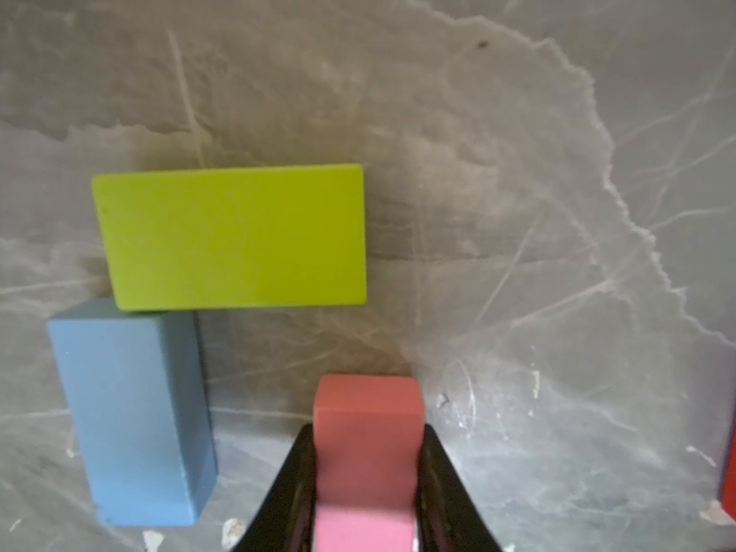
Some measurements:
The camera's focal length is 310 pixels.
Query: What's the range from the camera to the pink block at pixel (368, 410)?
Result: approximately 8.0 cm
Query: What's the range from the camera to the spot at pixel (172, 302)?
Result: approximately 7.5 cm
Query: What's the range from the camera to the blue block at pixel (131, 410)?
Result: approximately 8.0 cm
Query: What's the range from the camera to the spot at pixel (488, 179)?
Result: approximately 8.2 cm
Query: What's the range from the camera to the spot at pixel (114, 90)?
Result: approximately 7.5 cm
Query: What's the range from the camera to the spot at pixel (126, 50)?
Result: approximately 7.3 cm
